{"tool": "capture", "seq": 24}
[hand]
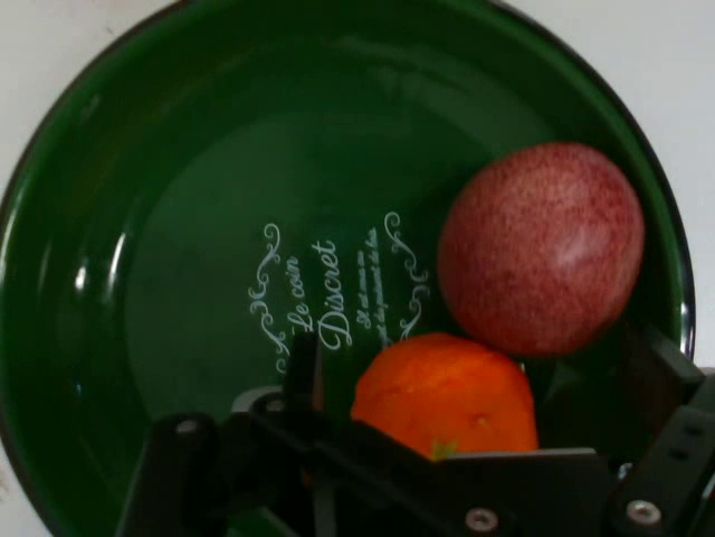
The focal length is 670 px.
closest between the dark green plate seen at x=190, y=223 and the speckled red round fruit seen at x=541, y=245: The speckled red round fruit.
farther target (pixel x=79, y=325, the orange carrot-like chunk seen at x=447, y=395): Pixel x=79, y=325.
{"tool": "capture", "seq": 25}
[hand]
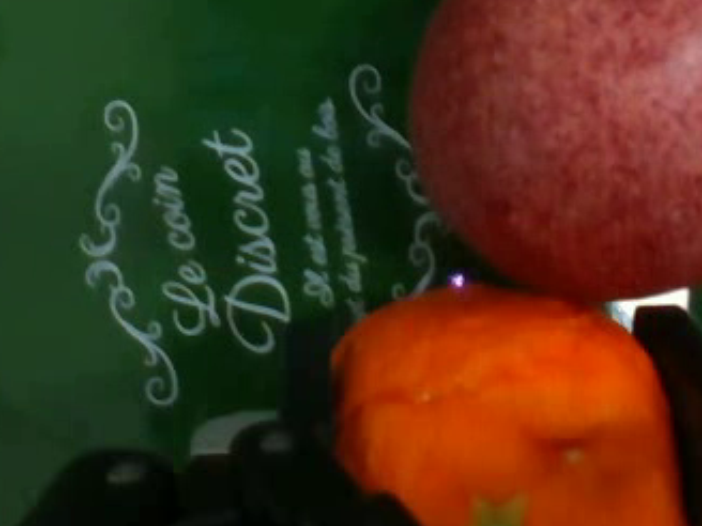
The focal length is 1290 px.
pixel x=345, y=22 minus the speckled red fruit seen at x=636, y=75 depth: 61 millimeters.
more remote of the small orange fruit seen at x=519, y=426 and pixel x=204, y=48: Pixel x=204, y=48.
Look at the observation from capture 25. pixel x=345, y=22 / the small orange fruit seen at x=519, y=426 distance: 89 millimeters.
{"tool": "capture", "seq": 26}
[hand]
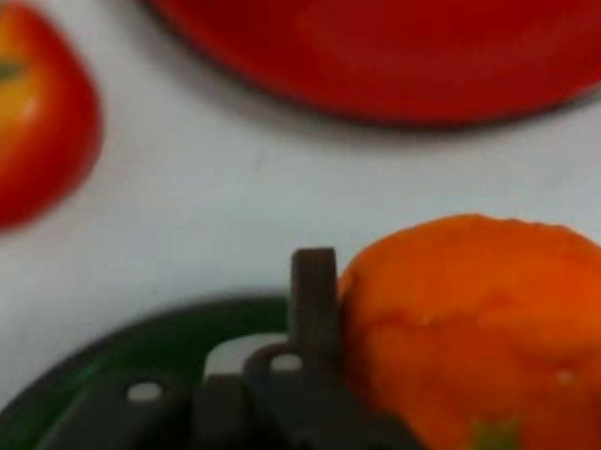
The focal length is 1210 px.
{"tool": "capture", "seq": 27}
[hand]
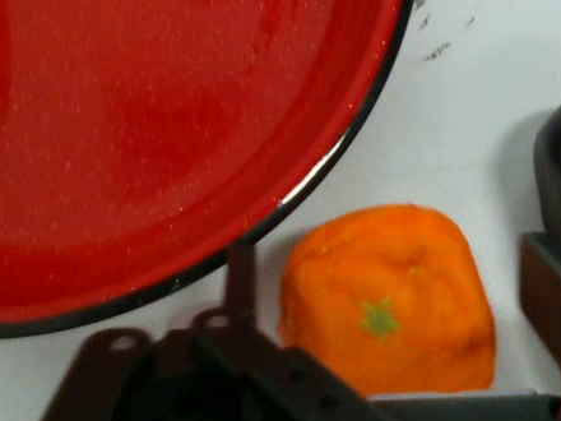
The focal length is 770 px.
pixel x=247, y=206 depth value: 205 millimeters.
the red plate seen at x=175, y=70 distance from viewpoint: 244 millimeters.
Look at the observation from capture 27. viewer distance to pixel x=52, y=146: 241 millimeters.
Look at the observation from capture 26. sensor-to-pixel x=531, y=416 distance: 160 millimeters.
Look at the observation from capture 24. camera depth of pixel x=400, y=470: 107 millimeters.
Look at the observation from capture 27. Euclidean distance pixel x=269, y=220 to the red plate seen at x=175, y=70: 71 millimeters.
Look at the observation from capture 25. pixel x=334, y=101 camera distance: 226 millimeters.
